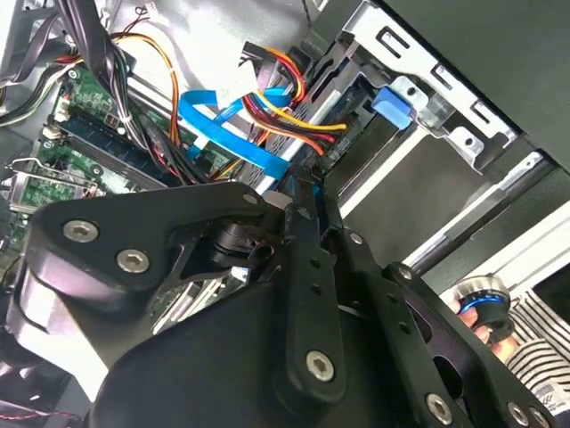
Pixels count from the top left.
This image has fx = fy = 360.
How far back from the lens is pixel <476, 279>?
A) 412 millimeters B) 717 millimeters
A
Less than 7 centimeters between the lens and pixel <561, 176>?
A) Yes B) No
B
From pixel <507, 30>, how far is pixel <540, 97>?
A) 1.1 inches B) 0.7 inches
A
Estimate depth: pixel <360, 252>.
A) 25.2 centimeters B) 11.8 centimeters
B
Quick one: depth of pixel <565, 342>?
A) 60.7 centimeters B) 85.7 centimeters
A
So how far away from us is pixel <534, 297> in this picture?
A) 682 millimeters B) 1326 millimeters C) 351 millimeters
A
